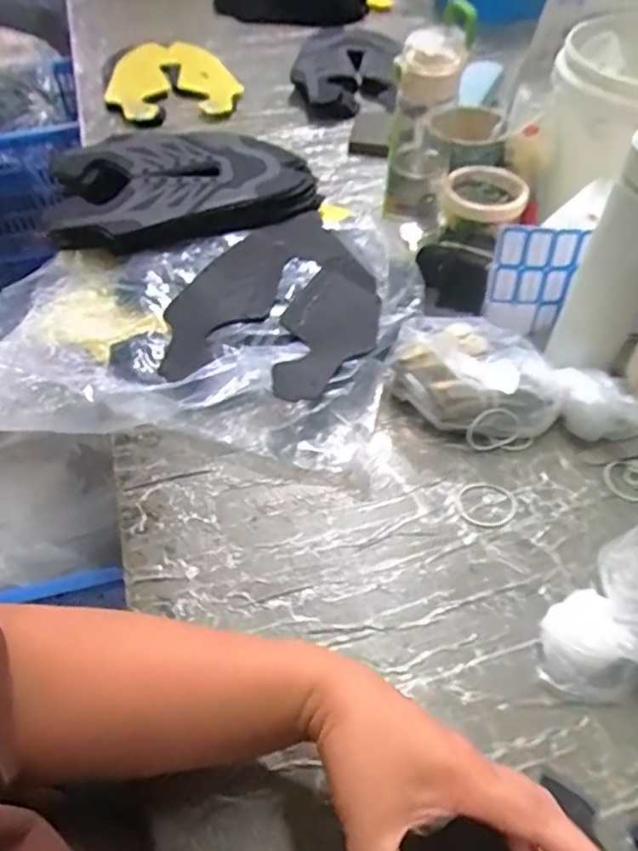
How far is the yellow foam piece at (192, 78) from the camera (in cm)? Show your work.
Edge pixels: (104, 98), (243, 87)
Real size ~ 24.3 cm
Apparent size = sqrt((243 - 104)**2 + (98 - 87)**2) = 139 px
Focal length ~ 610 px
Depth = focal length * real size / apparent size = 610 * 24.3 / 139 = 106.6 cm
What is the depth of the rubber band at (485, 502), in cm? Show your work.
Edge pixels: (456, 505), (518, 505)
Real size ~ 5.2 cm
Apparent size = 518 - 456 = 62 px
Depth = focal length * real size / apparent size = 610 * 5.2 / 62 = 51.2 cm
